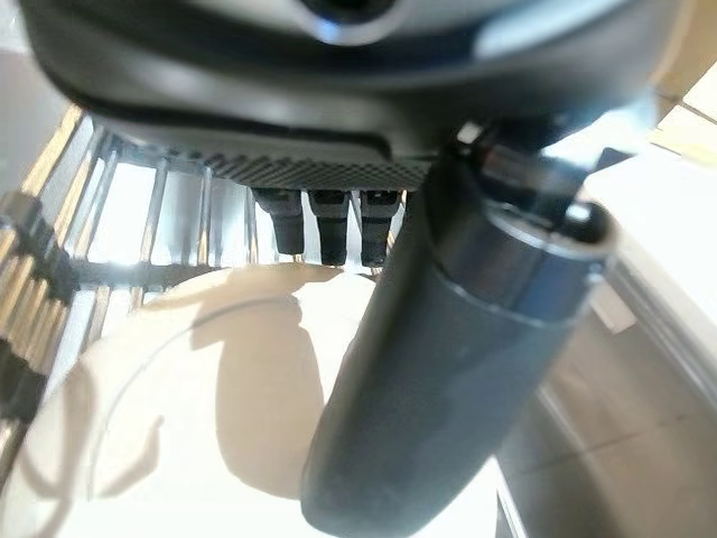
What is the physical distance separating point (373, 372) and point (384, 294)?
16 mm

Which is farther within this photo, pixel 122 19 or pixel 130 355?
pixel 130 355

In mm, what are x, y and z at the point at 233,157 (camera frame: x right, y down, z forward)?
(-26, -23, 64)

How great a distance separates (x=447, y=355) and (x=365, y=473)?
0.039 m

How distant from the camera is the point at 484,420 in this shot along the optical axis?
0.208ft

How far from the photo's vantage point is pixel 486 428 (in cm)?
6.5

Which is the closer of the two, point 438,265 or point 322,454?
point 438,265

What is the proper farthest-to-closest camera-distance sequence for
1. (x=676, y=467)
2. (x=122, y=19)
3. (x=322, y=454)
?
(x=676, y=467)
(x=322, y=454)
(x=122, y=19)

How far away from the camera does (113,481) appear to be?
118 millimetres

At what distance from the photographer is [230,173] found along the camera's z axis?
7.3 centimetres

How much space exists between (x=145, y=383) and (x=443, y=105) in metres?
0.149

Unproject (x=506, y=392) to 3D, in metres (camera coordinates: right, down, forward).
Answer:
(0.024, 0.020, 0.061)

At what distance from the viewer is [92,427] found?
0.125 metres

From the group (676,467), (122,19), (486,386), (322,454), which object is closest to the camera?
(122,19)

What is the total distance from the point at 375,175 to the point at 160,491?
0.425 ft

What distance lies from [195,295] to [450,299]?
0.421ft

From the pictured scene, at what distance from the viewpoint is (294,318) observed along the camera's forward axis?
0.145 meters

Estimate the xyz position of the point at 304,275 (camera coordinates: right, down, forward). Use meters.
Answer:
(-0.031, -0.003, 0.154)

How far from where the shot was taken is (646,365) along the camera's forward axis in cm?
22.3

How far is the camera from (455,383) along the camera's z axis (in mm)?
59

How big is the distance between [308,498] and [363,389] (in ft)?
0.177

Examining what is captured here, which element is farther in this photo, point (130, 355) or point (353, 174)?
point (130, 355)

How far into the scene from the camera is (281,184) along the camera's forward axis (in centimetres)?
8.2
